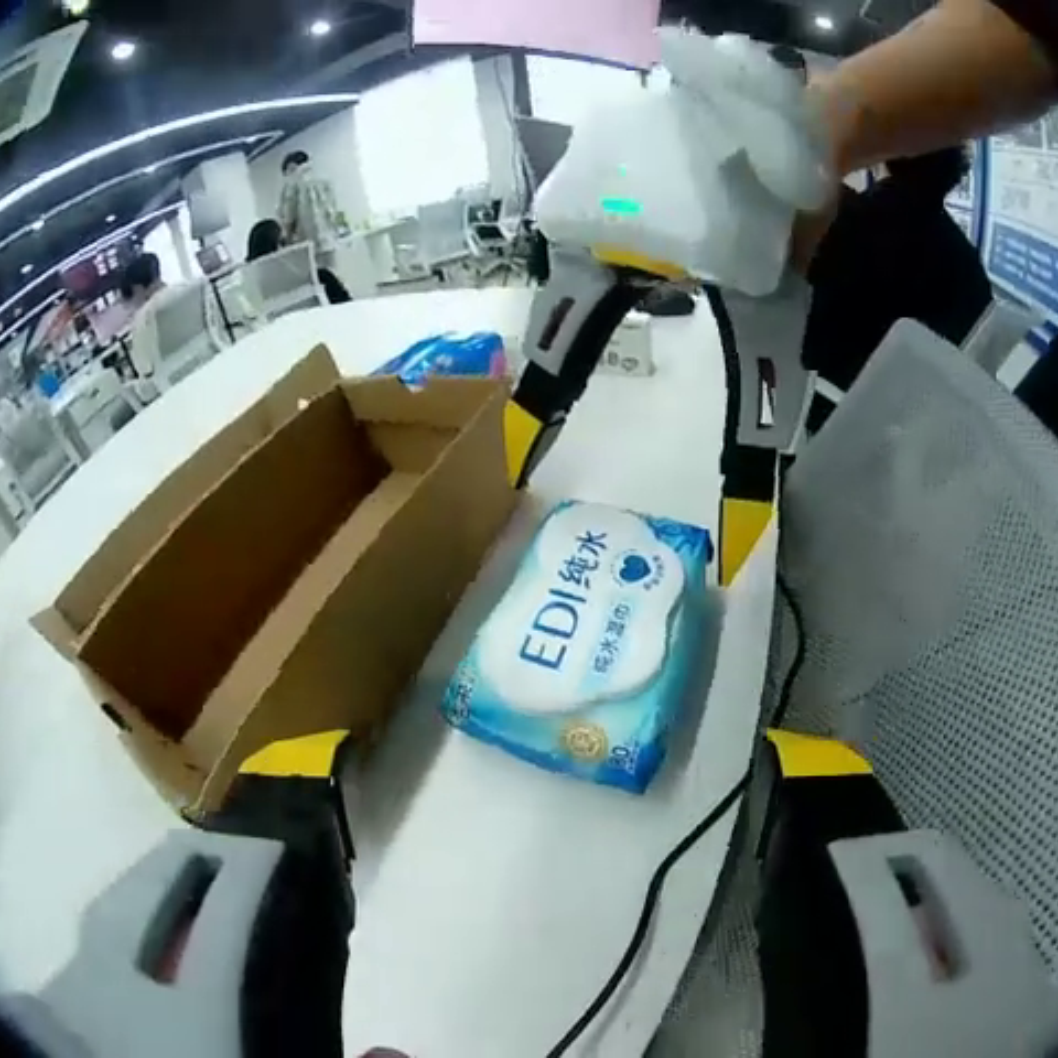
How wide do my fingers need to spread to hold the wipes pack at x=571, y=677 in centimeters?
8.8 cm.

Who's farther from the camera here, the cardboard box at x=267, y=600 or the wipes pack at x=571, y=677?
The cardboard box.

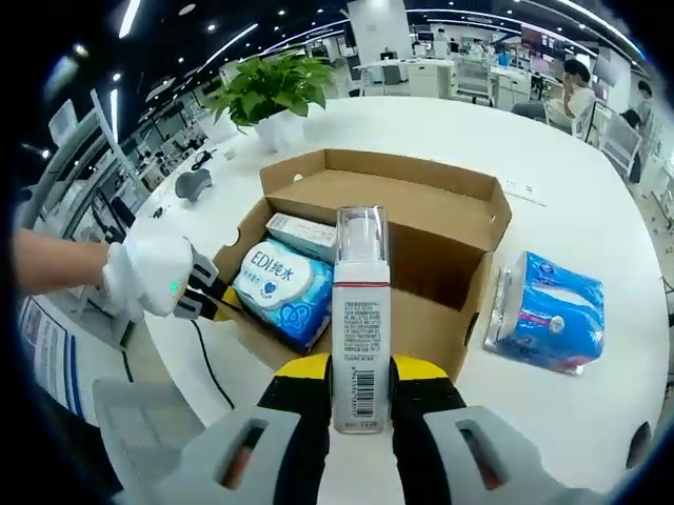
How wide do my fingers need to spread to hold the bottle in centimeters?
2.6 cm.

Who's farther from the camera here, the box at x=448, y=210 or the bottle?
The box.

